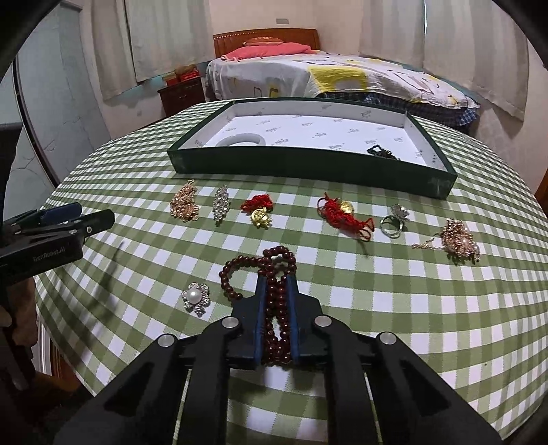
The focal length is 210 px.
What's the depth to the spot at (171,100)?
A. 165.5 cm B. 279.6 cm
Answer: A.
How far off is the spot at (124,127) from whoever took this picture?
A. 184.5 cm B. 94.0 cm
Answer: A.
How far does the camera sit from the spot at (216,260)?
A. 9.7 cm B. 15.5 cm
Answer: B.
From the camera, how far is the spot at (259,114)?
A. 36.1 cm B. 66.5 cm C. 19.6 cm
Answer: A.
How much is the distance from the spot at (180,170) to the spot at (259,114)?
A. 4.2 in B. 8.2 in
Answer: B.
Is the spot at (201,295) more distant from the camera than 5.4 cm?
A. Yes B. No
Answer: A.
